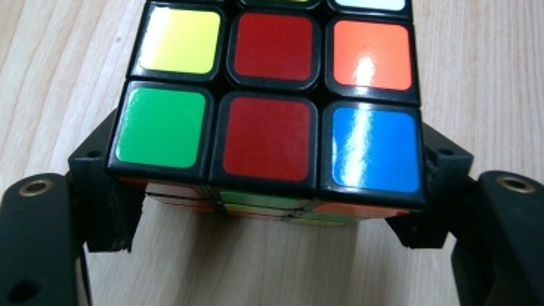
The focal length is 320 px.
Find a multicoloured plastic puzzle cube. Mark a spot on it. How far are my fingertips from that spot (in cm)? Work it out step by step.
Where the fingertips would meet: at (262, 134), depth ≈ 11.2 cm
Multicoloured plastic puzzle cube: at (266, 127), depth ≈ 6.2 cm
Ahead = object depth - fingertip depth = 6.2 - 11.2 = -5.0 cm
Right of the fingertips ≈ -0.4 cm
Down from the fingertips ≈ -0.2 cm
Straight-line distance = √(ahead² + right² + down²) = √((-5.0)² + (-0.4)² + (-0.2)²) = 5.0 cm
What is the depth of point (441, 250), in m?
0.101
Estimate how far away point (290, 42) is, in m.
0.067
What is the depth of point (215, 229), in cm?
10.6
